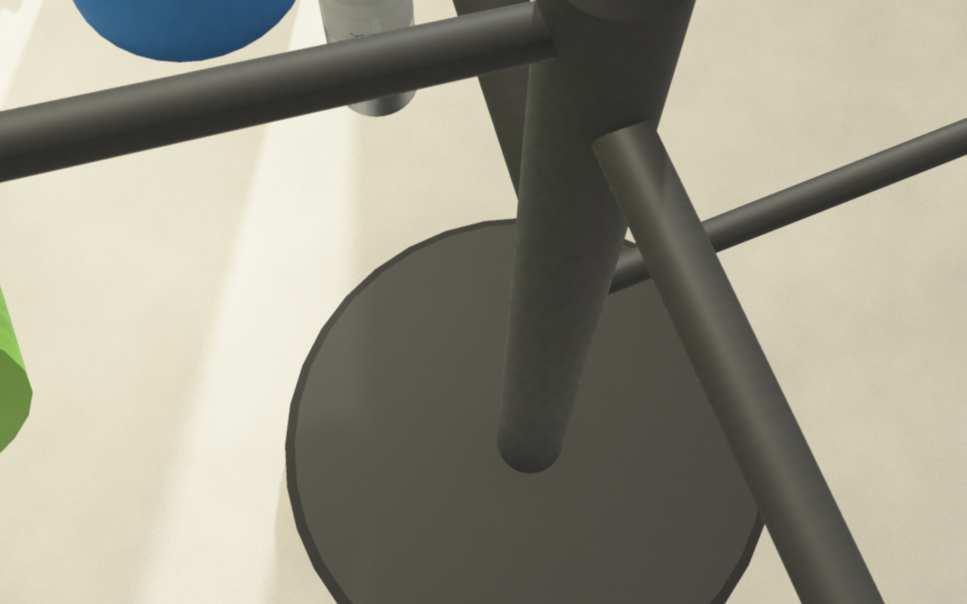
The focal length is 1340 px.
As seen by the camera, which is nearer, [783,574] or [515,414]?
[515,414]

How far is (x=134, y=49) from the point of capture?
401 mm

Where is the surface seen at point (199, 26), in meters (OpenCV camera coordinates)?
(-0.082, -0.079, 0.387)

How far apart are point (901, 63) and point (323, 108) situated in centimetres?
30.9

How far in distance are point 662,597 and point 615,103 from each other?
0.709 ft

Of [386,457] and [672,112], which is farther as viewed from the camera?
[672,112]

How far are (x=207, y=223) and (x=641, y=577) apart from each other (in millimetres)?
158

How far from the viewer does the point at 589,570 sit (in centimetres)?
34.3

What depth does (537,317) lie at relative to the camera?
0.229m

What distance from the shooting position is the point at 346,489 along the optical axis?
1.147 feet

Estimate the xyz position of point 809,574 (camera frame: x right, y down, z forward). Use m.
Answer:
(0.034, 0.028, 0.139)

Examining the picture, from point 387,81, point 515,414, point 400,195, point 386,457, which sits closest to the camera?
point 387,81

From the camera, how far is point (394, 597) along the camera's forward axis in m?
0.341

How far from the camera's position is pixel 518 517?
34.8 cm

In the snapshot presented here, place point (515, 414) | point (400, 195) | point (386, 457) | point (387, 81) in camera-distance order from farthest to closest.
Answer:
point (400, 195) > point (386, 457) > point (515, 414) > point (387, 81)

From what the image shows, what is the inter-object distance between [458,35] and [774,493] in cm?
5.9

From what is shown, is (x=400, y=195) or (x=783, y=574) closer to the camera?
(x=783, y=574)

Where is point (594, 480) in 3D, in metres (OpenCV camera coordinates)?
(0.029, 0.047, 0.351)

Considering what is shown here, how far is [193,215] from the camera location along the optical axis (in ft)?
1.275

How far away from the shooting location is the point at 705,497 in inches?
13.77

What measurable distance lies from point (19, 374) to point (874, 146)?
28.3 cm

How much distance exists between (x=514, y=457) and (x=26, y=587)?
135 millimetres

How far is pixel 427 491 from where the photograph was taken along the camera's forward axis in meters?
0.350
